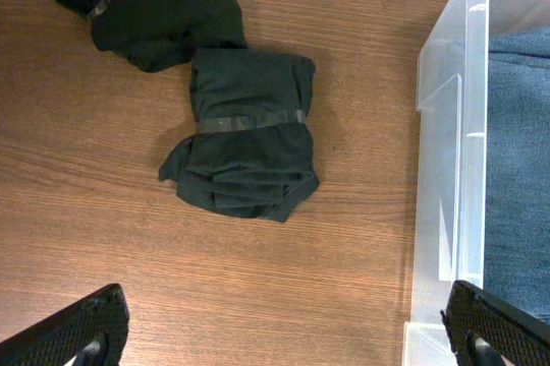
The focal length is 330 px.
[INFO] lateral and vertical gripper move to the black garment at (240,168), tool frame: 4.3cm to the left, then 4.2cm down
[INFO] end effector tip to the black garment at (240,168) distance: 20.3cm
